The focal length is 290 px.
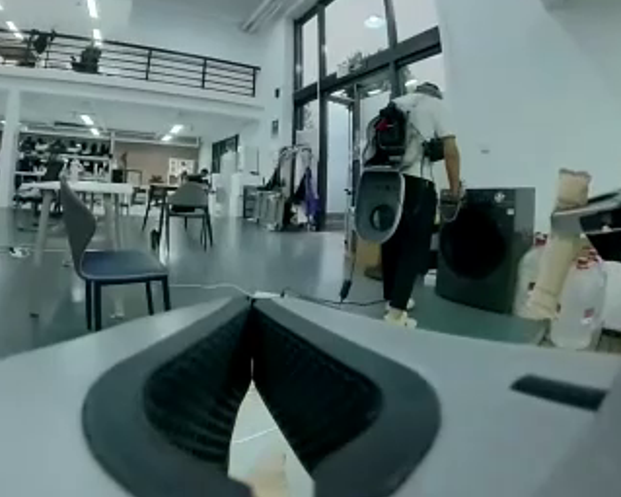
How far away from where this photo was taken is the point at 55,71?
3.289 metres

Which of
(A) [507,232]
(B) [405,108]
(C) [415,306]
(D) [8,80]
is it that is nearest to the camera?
(B) [405,108]

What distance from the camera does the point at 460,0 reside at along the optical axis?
226.3 centimetres

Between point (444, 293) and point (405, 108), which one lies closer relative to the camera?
point (405, 108)

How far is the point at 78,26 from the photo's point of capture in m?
4.135

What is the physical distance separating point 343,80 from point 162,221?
3435 mm

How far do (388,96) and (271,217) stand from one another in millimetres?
2666

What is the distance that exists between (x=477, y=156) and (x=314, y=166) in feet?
9.176

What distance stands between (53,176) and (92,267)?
315.8 centimetres

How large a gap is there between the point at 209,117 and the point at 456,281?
18.441 ft

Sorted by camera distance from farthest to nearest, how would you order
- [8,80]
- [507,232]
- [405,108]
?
1. [8,80]
2. [507,232]
3. [405,108]

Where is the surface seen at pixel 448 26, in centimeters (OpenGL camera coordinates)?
(160.0, 217.4, -246.3)

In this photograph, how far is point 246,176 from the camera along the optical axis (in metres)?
5.939

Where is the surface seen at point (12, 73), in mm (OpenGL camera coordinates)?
(-5240, 2759, -2846)

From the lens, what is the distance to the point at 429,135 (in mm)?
1636

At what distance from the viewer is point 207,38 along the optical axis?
4977 millimetres

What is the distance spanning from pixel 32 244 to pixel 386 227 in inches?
127.02

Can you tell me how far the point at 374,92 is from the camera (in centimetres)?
402.8

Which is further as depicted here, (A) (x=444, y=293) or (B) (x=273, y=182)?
(B) (x=273, y=182)

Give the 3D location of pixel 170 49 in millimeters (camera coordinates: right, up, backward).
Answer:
(-2840, 4048, -4637)

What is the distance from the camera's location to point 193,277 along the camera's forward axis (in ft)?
7.715

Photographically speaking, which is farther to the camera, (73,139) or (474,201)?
(73,139)

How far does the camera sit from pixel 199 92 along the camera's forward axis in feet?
16.308
